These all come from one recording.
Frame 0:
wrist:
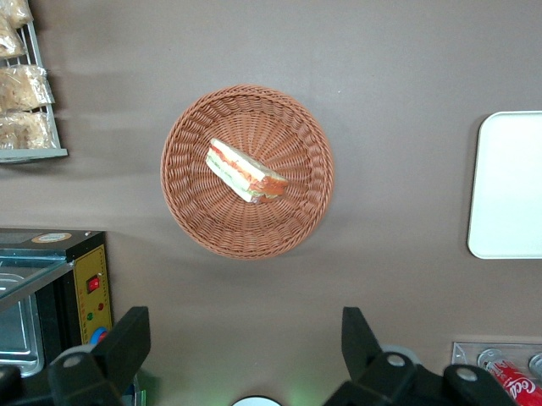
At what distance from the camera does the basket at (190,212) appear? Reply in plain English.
The estimated depth of the basket at (190,212) from the camera is 59.5 cm.
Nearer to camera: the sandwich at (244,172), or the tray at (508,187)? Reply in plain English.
Between the tray at (508,187) and the sandwich at (244,172), the nearer to the camera turns out to be the sandwich.
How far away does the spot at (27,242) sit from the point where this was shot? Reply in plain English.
The range from the camera to the spot at (27,242) is 56.3 cm.
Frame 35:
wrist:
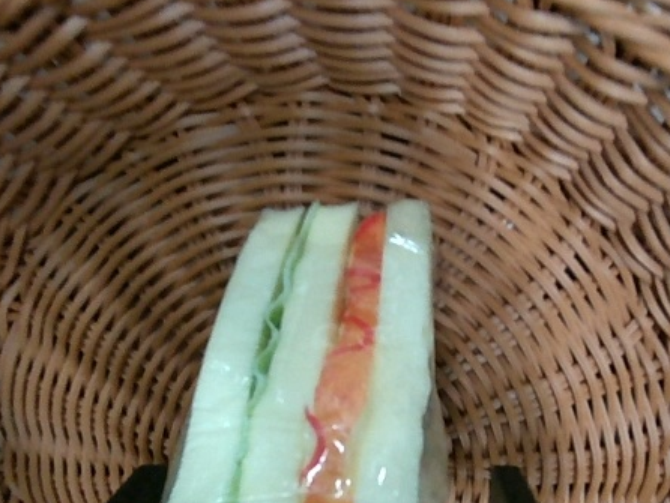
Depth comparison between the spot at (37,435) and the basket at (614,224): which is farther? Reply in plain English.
Of the two, the spot at (37,435) and the basket at (614,224), the farther is the spot at (37,435).
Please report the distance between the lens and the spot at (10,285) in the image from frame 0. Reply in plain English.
From where the picture was taken, the spot at (10,285) in the image from frame 0 is about 44.1 cm away.
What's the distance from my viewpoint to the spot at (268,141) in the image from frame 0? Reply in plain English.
Relative to the camera, the spot at (268,141) in the image from frame 0 sits at a depth of 57.8 cm.
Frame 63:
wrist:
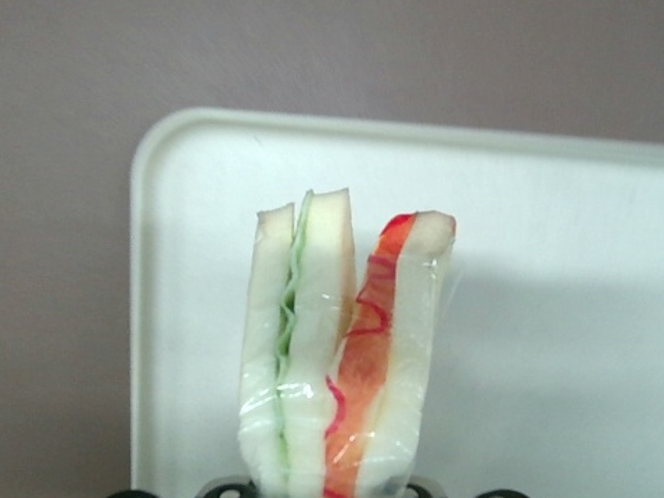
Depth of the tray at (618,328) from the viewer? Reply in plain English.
The distance between the lens and the tray at (618,328) is 25.5 cm.
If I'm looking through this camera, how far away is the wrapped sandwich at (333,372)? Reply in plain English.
From where the picture was taken, the wrapped sandwich at (333,372) is about 12.8 cm away.
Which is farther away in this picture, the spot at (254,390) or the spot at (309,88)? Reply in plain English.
Between the spot at (254,390) and the spot at (309,88), the one lying at greater depth is the spot at (309,88).
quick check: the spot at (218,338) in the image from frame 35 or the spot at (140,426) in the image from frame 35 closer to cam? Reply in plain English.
Of the spot at (218,338) in the image from frame 35 and the spot at (140,426) in the image from frame 35, the shallower in depth is the spot at (218,338) in the image from frame 35.
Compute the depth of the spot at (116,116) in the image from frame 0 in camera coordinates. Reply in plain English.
The camera sees the spot at (116,116) in the image from frame 0 at a depth of 59.4 cm.
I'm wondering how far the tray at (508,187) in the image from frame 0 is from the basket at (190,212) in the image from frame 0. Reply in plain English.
Taking depth into account, the basket at (190,212) in the image from frame 0 and the tray at (508,187) in the image from frame 0 are 57.3 cm apart.
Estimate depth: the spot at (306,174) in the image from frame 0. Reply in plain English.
The spot at (306,174) in the image from frame 0 has a depth from the camera of 58.2 cm.
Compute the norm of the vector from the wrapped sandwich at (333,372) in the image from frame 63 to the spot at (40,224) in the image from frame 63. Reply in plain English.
In the real scene, the wrapped sandwich at (333,372) in the image from frame 63 and the spot at (40,224) in the image from frame 63 are separated by 20.5 cm, point to point.
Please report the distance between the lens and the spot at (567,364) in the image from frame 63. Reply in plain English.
The spot at (567,364) in the image from frame 63 has a depth from the camera of 25.8 cm.
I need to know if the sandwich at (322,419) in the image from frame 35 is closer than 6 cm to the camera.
nope
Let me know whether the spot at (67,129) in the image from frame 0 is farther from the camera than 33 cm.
yep
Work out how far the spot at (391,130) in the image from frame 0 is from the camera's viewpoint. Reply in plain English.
Looking through the camera, the spot at (391,130) in the image from frame 0 is about 57.7 cm away.
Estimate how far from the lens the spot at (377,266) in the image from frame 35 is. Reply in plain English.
The estimated depth of the spot at (377,266) in the image from frame 35 from the camera is 13.7 cm.
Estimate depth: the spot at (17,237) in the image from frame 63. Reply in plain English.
The spot at (17,237) in the image from frame 63 sits 27.3 cm from the camera.
